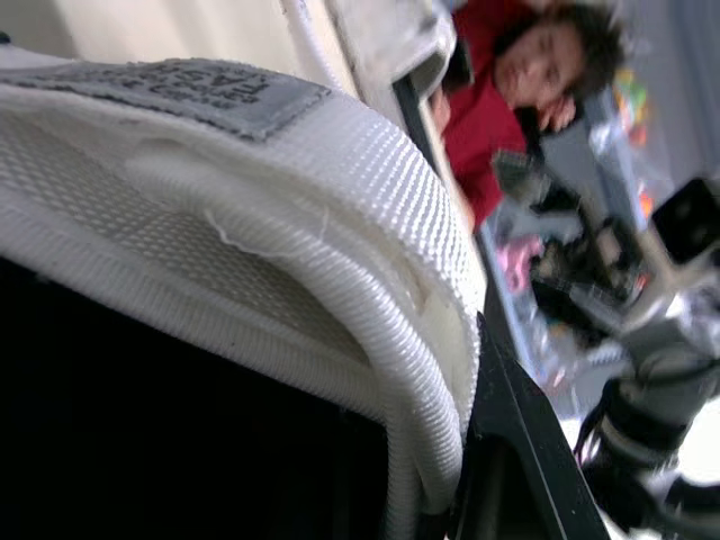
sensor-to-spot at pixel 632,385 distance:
12.1 in
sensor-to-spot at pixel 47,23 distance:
4.7 in
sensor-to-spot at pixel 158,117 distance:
2.1 in
